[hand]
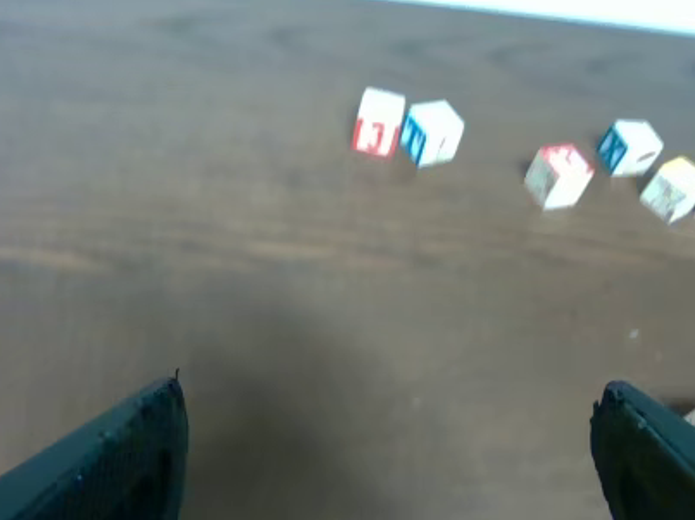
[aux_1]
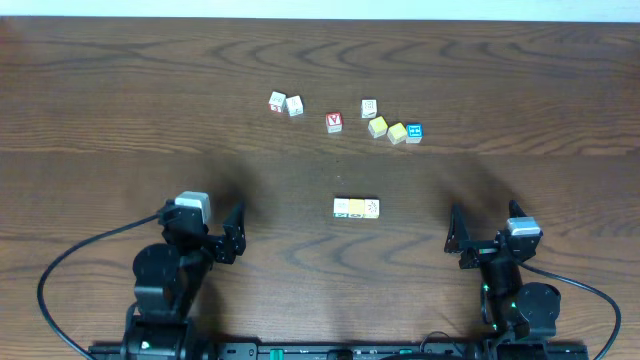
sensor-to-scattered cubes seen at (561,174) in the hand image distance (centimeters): 37
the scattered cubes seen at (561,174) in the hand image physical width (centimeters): 4
